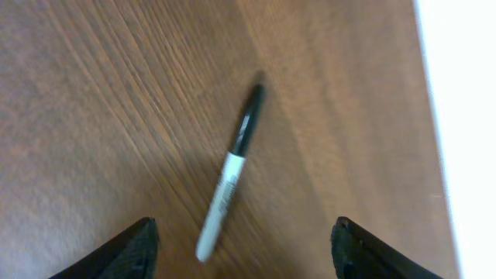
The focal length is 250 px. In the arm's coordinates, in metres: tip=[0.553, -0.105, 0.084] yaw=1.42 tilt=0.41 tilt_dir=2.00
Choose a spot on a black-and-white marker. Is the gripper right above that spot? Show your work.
Black-and-white marker: at (232, 167)
Going straight down, the gripper lands at: (203, 157)
Error right in the picture: about 0.019 m
Error up in the picture: about -0.008 m
Picture right, in the arm's axes = (cos(yaw), sin(yaw)) = (cos(1.42), sin(1.42)) = (0.150, 0.989)
Picture up, in the arm's axes = (-sin(yaw), cos(yaw)) = (-0.989, 0.150)
Move = error right * picture right + error up * picture up = 0.019 * (0.150, 0.989) + (-0.008) * (-0.989, 0.150) = (0.011, 0.018) m
Goal = tip + move = (0.553, -0.105) + (0.011, 0.018) = (0.564, -0.087) m
Distance to move = sqrt(0.011^2 + 0.018^2) = 0.021 m
Lined up (within 0.02 m)? 0.021 >= 0.02, so no
